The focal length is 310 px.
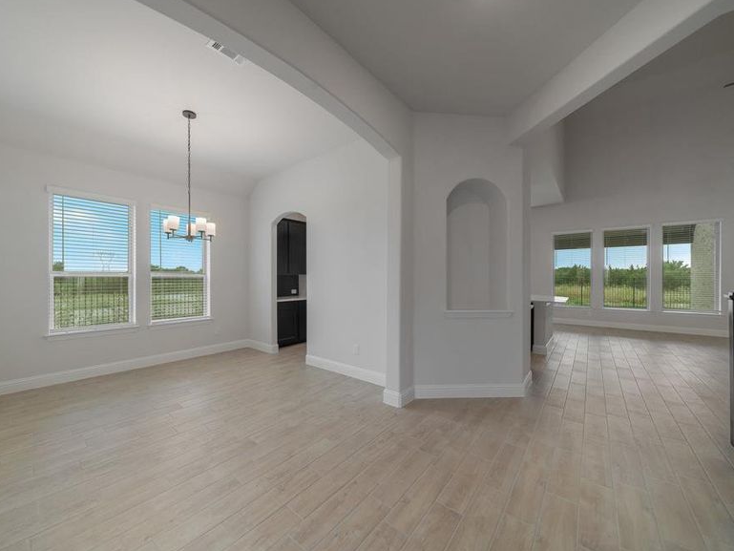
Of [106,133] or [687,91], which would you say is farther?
[687,91]

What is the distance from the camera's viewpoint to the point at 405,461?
7.19 ft

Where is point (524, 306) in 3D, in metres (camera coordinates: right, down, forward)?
(1.64, 0.32, 3.39)

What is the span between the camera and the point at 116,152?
3.76m

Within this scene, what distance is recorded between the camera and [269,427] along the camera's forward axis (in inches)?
103

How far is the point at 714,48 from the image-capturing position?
464 centimetres

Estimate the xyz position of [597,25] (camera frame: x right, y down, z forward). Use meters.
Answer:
(1.52, -1.66, 2.16)

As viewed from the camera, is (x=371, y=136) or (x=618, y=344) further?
(x=618, y=344)

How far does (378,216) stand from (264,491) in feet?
9.61

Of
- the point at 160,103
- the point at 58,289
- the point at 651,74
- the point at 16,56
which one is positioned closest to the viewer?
the point at 16,56

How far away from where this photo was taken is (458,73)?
2.62 metres

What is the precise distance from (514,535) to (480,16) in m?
3.02

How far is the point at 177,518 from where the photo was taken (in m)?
1.61

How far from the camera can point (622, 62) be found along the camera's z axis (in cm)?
211

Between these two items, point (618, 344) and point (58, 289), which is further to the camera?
point (618, 344)

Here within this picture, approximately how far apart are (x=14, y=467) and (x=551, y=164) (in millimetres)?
7836

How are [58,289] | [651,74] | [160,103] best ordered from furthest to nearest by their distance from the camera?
1. [651,74]
2. [58,289]
3. [160,103]

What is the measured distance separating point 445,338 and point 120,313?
14.5 ft

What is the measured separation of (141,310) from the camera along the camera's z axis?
169 inches

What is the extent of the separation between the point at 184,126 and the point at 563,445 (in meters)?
4.78

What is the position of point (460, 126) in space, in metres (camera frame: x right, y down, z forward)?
(0.96, -1.57, 3.32)

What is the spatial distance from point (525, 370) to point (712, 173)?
646cm

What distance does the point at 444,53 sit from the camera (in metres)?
2.40
